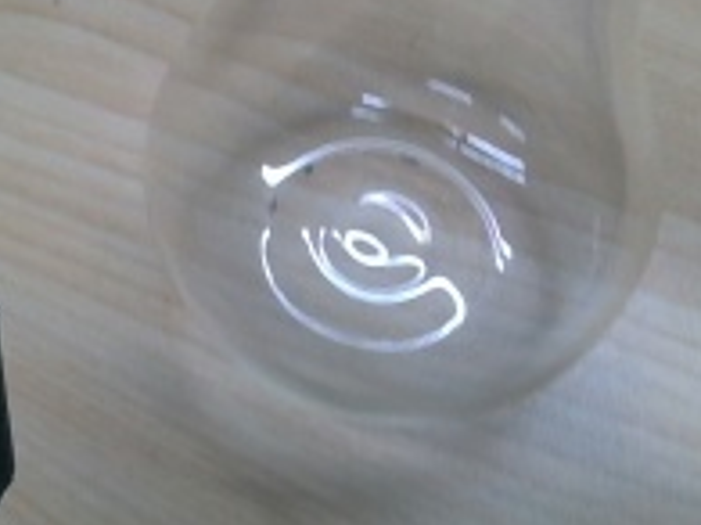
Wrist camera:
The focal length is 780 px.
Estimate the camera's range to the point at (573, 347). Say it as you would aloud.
Sixteen centimetres.
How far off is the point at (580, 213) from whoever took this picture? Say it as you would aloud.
Eighteen centimetres.
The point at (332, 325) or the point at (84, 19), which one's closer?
The point at (332, 325).
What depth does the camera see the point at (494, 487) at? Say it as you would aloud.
Fifteen centimetres.
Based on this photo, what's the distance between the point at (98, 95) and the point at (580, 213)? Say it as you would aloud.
Eleven centimetres.
